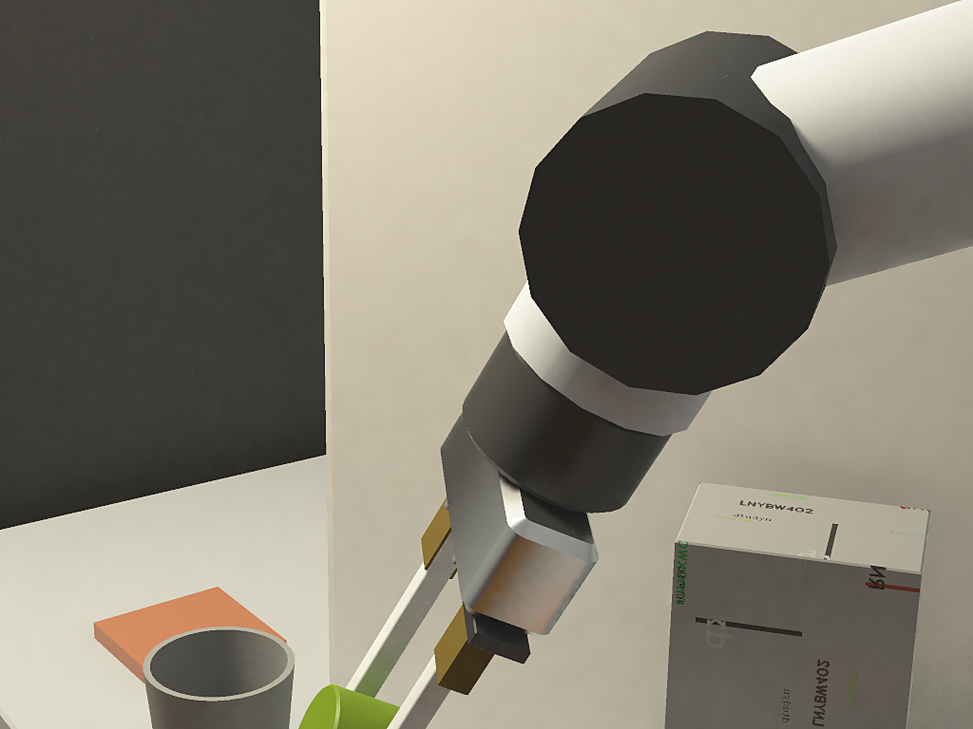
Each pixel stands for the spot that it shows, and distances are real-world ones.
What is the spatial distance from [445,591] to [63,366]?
381mm

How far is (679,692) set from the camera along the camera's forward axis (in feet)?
2.677

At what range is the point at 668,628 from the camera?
914 millimetres

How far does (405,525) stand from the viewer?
0.947m

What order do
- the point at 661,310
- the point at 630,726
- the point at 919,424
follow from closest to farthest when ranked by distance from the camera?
the point at 661,310, the point at 919,424, the point at 630,726

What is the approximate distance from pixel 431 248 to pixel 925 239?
1.082 feet

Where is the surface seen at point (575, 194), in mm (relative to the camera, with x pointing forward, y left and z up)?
(606, -28, 53)

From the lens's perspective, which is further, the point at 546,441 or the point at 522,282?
the point at 522,282

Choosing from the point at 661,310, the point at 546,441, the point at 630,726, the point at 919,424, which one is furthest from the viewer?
the point at 630,726

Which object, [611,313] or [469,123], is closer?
[611,313]

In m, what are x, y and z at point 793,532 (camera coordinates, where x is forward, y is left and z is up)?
(0.802, -0.127, -0.070)

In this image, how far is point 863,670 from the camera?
790 millimetres

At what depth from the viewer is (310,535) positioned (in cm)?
119.9

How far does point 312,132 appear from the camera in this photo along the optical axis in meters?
1.269

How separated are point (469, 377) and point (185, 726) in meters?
0.209

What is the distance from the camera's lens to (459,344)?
904mm

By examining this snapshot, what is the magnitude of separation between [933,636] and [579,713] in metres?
0.181

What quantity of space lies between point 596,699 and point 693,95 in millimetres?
429

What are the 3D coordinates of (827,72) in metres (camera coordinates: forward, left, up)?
(0.605, -0.106, 0.091)

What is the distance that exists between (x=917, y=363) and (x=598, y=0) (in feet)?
0.675

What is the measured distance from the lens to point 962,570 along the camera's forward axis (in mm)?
851

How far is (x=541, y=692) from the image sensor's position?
3.119 feet
